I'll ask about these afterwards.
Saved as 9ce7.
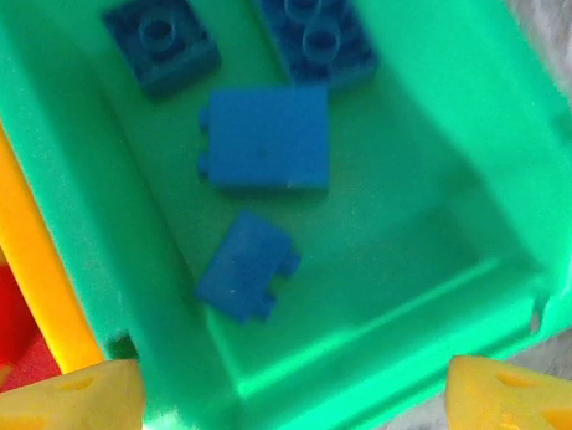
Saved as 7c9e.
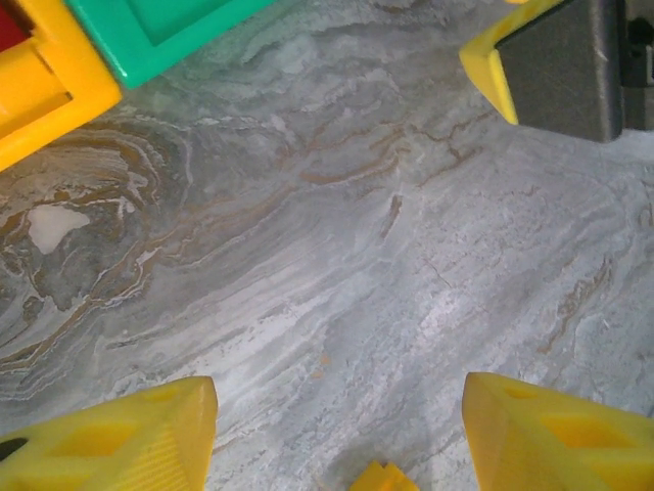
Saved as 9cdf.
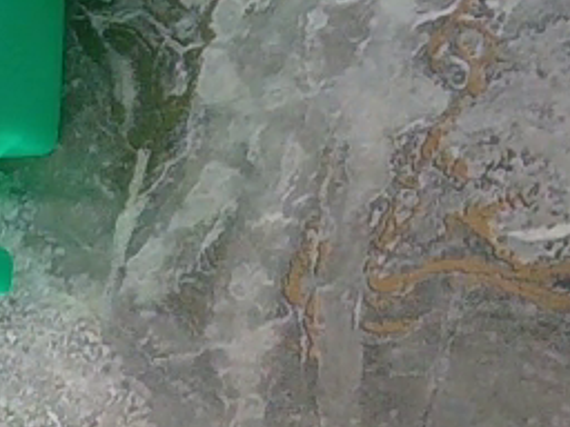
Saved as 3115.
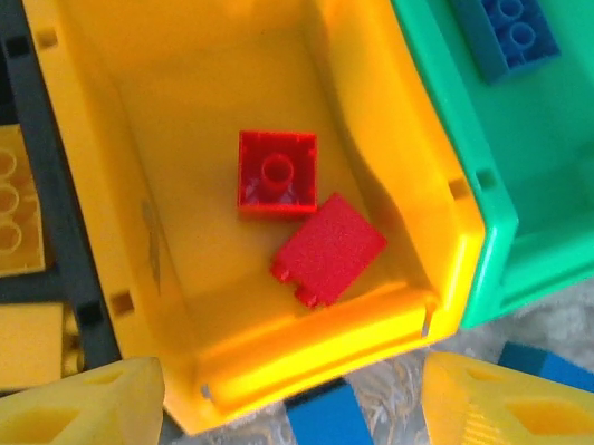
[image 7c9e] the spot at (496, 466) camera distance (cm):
7.5
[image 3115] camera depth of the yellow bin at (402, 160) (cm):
16.5
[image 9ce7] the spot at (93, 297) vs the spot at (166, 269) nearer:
spot at (93, 297)
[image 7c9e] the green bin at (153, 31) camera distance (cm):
14.1
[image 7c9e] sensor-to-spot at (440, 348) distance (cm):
20.4
